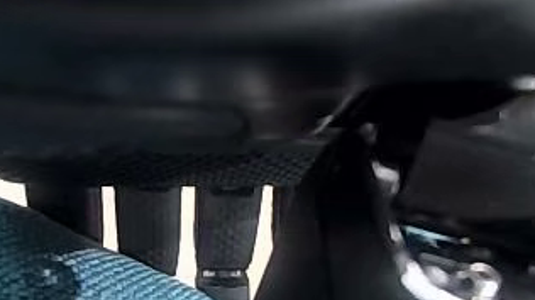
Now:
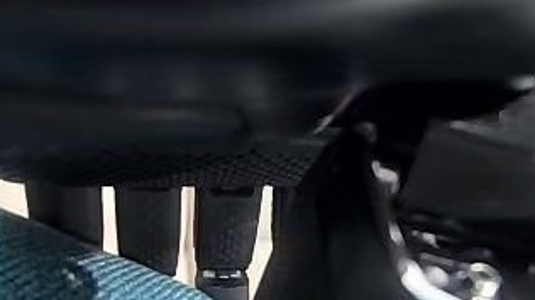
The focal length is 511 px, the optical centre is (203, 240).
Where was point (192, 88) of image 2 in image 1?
on the gripper
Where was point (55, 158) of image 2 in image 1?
on the gripper
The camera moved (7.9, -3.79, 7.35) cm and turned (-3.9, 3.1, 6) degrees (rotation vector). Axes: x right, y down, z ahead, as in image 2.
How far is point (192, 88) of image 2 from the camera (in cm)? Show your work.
Same point in image 1: it moves with the camera, so can't triangulate
Depth by eye ~ 6.0 cm
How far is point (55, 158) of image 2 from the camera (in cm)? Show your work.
Same point in image 1: it moves with the camera, so can't triangulate
Depth by eye ~ 8.1 cm
